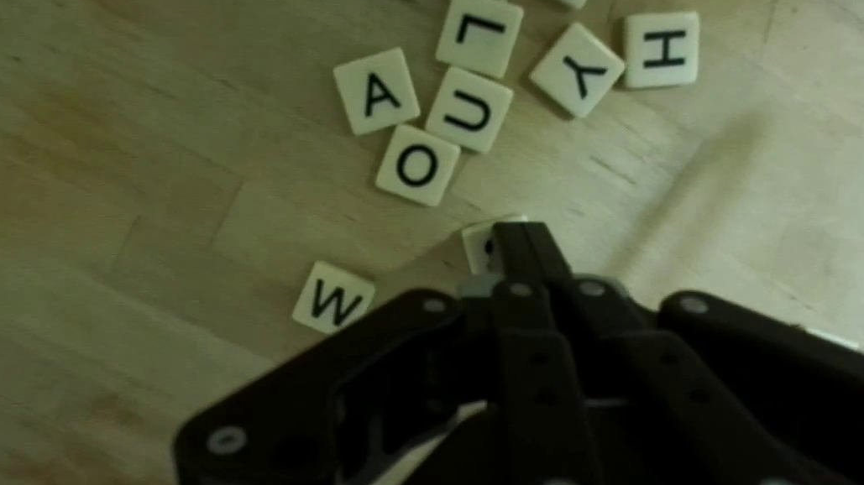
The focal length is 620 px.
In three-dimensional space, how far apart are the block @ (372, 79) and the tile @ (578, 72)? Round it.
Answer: I get 5cm.
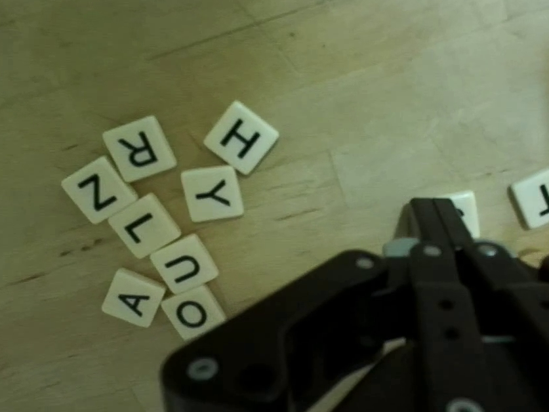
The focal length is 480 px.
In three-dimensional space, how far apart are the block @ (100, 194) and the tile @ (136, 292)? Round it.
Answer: I get 4cm.
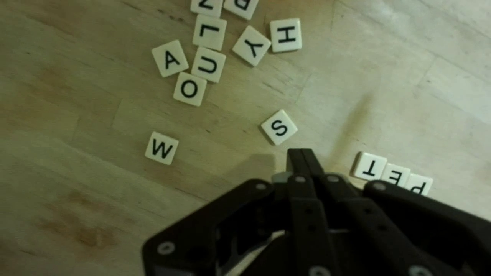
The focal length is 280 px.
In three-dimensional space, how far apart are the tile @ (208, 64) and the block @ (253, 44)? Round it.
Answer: I get 3cm.
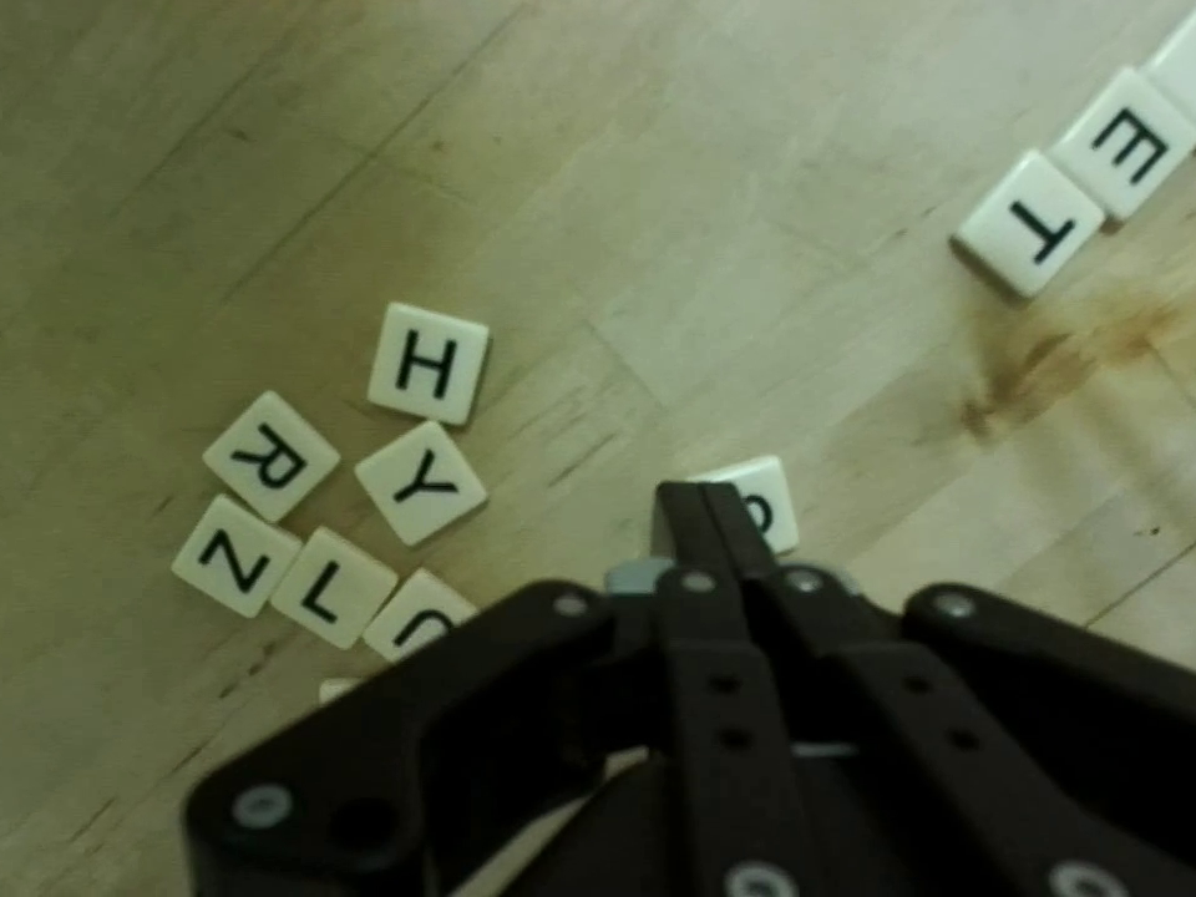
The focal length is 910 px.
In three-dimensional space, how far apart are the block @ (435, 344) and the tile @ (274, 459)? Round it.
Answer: I get 4cm.
